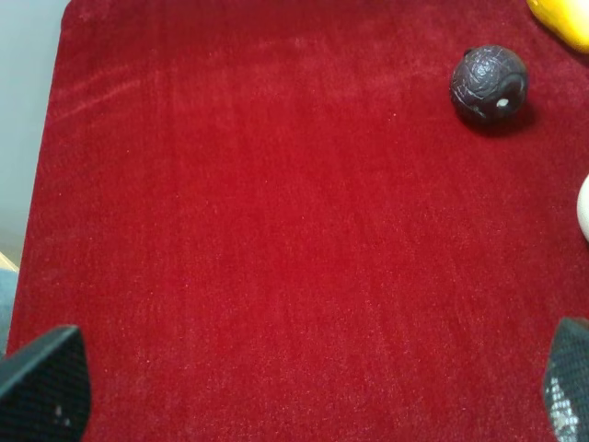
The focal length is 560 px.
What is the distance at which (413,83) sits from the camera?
1.674 feet

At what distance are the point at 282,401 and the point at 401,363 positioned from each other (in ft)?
0.270

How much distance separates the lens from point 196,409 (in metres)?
0.368

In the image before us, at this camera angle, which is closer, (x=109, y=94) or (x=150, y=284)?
(x=150, y=284)

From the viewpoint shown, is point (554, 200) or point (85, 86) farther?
point (85, 86)

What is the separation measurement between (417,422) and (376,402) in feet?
0.089

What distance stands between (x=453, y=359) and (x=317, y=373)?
0.090 metres

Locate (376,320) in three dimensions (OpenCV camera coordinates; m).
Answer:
(0.058, 0.072, 0.391)

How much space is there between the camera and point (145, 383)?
380 mm

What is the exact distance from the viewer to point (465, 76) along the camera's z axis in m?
0.443

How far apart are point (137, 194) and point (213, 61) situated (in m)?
0.165

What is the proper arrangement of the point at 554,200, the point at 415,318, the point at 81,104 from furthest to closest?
the point at 81,104, the point at 554,200, the point at 415,318

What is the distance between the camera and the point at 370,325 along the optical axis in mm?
389

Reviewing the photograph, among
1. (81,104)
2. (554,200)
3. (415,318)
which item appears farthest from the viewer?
(81,104)

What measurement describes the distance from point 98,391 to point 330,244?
192 mm

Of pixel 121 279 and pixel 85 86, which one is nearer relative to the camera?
pixel 121 279

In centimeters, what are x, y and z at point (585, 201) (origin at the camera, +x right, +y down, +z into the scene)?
(20.2, -1.2, 39.1)

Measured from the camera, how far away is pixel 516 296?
15.45 inches

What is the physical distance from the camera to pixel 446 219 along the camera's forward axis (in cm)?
43.0

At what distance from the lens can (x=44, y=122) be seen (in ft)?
1.718

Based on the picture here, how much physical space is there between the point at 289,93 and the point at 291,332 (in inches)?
9.16

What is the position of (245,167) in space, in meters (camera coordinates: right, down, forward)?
(-0.041, -0.043, 0.475)

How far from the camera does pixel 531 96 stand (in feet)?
1.607
